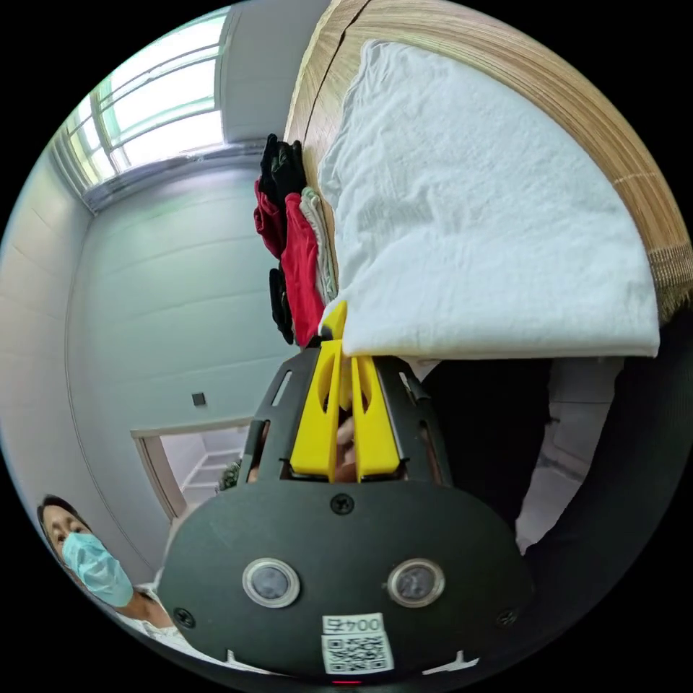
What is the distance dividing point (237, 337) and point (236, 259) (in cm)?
81.6

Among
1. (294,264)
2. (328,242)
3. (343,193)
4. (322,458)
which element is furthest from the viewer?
(294,264)

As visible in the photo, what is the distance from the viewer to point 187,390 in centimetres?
165.1

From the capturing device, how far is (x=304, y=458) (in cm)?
6.3

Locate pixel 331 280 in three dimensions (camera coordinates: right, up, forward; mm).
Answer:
(-40, 182, 488)

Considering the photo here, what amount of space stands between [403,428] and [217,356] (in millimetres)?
2121

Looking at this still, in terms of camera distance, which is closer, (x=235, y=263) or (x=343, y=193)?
(x=343, y=193)

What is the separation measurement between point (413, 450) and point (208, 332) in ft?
7.133

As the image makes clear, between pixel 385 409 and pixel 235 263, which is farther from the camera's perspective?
pixel 235 263

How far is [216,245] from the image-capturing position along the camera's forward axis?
1.714 m

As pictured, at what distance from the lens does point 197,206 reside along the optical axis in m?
1.607

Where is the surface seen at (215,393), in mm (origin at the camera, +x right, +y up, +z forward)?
(-1314, -391, 1747)

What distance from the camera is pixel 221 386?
69.50 inches

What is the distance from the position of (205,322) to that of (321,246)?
5.934 feet

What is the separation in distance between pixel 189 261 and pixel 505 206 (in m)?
2.496

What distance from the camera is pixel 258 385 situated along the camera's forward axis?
6.180ft

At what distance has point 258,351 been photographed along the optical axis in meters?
1.877

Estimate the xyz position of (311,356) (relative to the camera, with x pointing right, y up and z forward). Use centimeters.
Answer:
(-1.9, -0.2, 10.5)

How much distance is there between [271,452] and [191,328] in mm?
2222

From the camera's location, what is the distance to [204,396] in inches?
67.38

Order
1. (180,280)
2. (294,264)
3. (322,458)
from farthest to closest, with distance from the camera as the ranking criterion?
(180,280) > (294,264) > (322,458)

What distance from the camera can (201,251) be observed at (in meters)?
1.660

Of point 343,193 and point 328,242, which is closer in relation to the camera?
point 343,193
